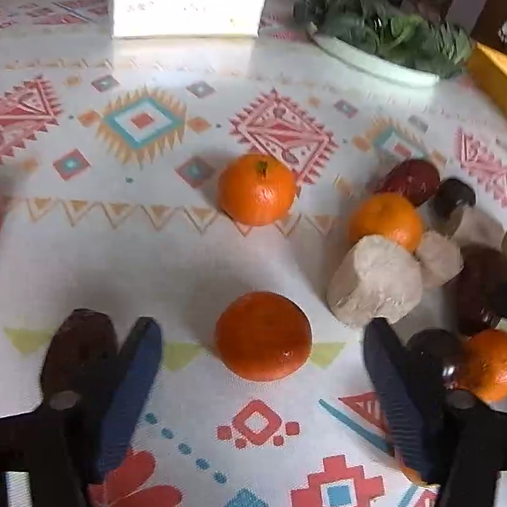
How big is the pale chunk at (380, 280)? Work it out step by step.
Physical size: about 4.1 cm
Edges: (350, 326), (403, 248)
Size in the image = sqrt((403 - 350)^2 + (326 - 248)^2) = 94 px
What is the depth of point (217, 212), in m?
0.19
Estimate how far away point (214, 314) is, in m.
0.15
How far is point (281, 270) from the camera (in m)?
0.18
